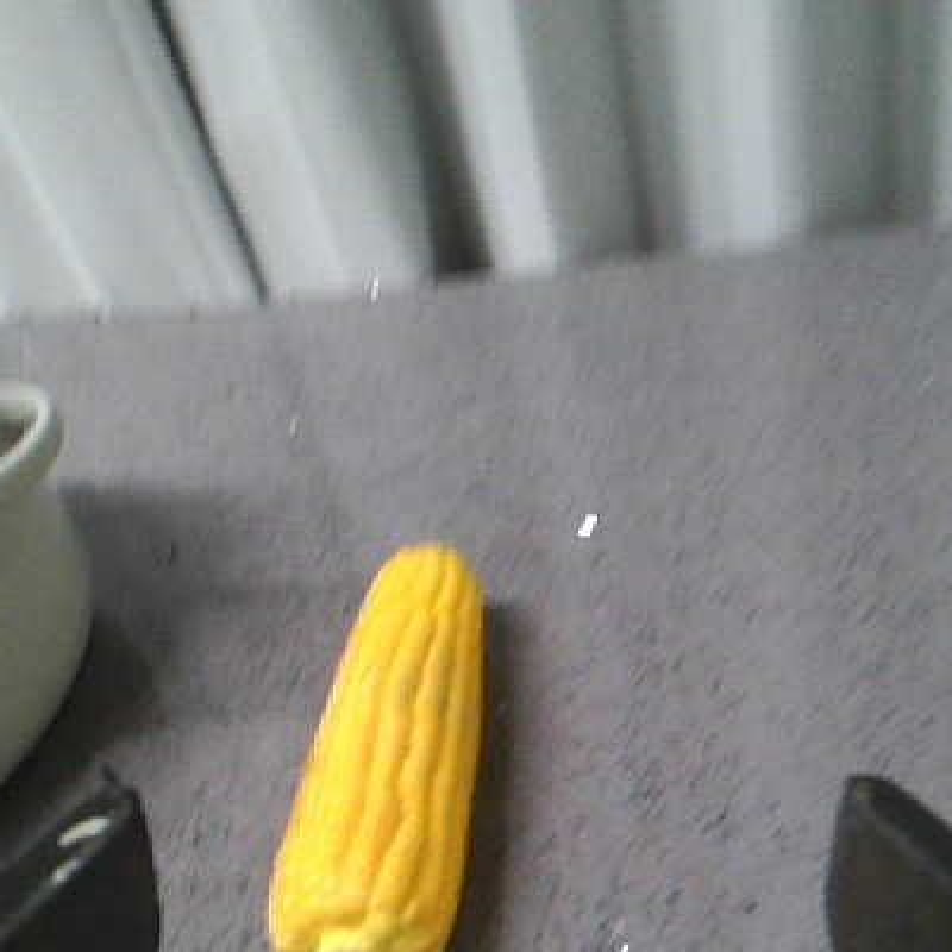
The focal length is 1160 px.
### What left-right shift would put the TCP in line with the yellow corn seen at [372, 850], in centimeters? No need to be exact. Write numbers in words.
Left: three centimetres

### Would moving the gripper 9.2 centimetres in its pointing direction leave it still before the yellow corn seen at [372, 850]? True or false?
True

